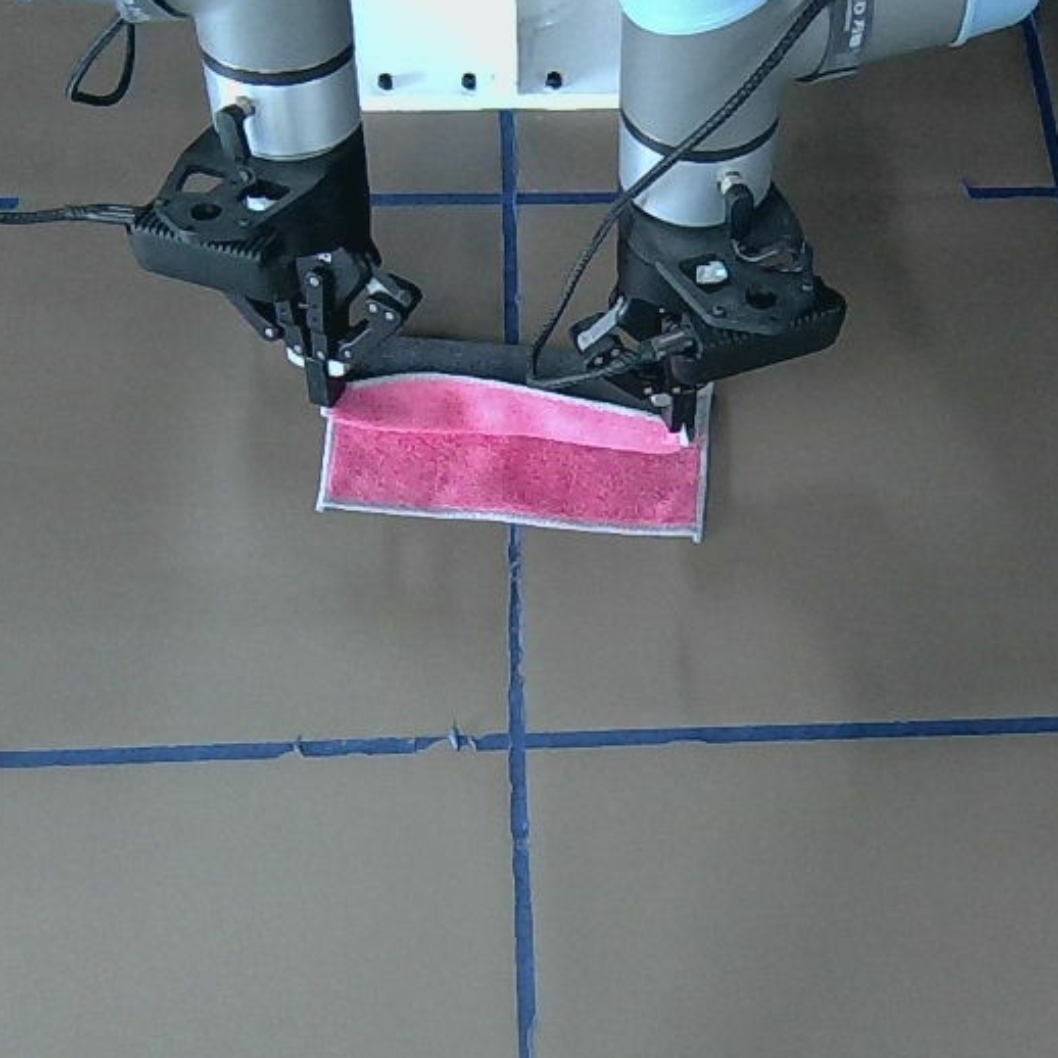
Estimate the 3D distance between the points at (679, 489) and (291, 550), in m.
0.248
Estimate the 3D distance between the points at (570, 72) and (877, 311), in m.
0.284
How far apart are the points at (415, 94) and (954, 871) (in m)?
0.649
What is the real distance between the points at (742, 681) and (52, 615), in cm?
41.9
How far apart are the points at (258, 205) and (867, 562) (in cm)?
42.6
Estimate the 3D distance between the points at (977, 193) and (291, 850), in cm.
65.6
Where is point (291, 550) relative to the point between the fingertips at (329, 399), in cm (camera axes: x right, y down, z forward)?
-2.7, 9.2, 1.6
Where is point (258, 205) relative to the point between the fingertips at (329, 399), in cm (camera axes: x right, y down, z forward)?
-0.1, -7.5, -16.9
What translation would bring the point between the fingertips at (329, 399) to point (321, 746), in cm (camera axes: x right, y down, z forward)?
0.3, 20.8, -3.7
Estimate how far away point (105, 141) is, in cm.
100.3
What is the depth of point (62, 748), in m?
0.819
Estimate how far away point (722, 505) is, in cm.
90.0
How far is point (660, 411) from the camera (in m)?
0.859
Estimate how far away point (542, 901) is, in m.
0.796
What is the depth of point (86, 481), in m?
0.887
